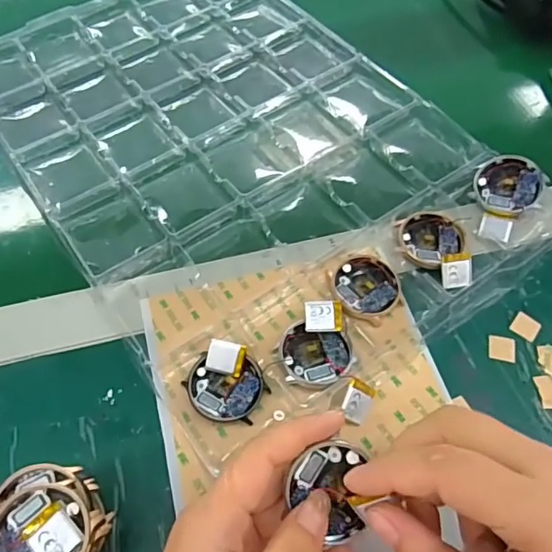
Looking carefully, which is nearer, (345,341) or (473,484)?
(473,484)

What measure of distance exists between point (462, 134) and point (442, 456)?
0.29 meters

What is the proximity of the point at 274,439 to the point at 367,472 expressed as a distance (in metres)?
0.04

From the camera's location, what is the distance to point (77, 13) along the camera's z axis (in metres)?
0.48

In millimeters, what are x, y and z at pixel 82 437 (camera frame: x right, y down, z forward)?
(-112, 94, 294)

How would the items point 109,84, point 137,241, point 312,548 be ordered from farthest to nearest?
1. point 109,84
2. point 137,241
3. point 312,548

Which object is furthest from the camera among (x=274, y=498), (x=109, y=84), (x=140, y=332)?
(x=109, y=84)

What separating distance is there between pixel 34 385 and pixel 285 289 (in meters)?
0.17

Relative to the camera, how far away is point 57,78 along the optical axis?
44.4 centimetres

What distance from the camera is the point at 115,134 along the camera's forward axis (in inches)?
16.48

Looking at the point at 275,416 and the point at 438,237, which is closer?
the point at 275,416

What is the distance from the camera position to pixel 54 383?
310mm

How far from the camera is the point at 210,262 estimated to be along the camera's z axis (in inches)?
13.97

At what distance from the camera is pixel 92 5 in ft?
1.61

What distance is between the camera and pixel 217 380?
0.31 meters

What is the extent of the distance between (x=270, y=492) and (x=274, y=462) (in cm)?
2.9

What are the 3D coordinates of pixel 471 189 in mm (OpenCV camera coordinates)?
(144, -64, 391)

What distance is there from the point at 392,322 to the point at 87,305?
7.86 inches

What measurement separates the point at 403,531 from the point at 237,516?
67mm

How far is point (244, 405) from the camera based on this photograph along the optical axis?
0.30 m

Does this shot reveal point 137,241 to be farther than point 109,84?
No

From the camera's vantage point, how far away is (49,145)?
40.4 cm

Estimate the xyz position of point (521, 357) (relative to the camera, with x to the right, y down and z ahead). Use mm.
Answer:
(151, 50, 333)
